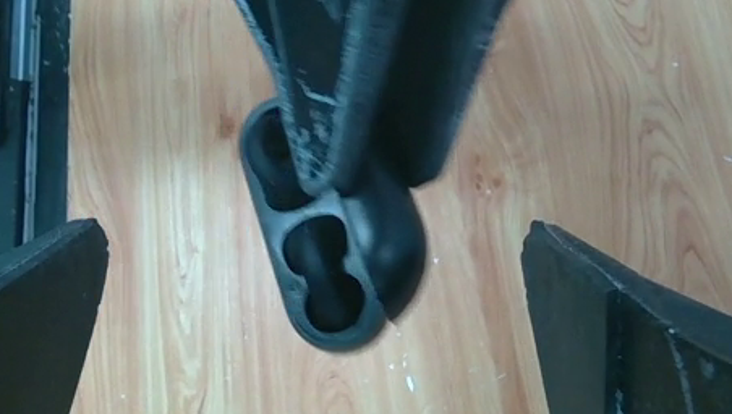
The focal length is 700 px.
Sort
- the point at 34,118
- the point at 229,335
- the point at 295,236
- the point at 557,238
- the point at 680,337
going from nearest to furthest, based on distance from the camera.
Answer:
the point at 680,337, the point at 557,238, the point at 295,236, the point at 229,335, the point at 34,118

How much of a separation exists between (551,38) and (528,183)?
0.10m

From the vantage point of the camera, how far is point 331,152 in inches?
5.42

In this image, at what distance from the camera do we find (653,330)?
0.09m

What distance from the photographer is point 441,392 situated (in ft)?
1.29

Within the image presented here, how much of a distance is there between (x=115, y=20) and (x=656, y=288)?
1.547 ft

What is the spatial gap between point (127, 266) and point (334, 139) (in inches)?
13.51

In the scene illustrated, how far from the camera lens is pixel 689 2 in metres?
0.42

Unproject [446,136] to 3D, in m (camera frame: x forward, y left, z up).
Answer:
(0.152, -0.017, 0.015)

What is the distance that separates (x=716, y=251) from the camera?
15.30 inches

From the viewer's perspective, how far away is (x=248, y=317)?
42.1cm

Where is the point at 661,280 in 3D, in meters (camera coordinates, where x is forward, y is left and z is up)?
(0.389, -0.161, -0.039)

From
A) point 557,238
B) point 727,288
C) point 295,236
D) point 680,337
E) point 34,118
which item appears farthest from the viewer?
point 34,118

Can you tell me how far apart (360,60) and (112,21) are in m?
0.42

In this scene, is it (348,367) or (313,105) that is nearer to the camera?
(313,105)

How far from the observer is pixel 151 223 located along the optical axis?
44.6cm

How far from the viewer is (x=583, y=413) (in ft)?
0.37

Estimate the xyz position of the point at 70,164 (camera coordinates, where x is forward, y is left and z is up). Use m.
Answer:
(0.467, 0.204, 0.030)

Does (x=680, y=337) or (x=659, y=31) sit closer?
(x=680, y=337)

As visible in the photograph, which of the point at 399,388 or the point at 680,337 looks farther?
the point at 399,388

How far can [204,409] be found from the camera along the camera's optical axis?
412 millimetres

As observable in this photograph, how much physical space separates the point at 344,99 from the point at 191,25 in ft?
1.26

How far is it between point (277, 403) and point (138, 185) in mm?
169
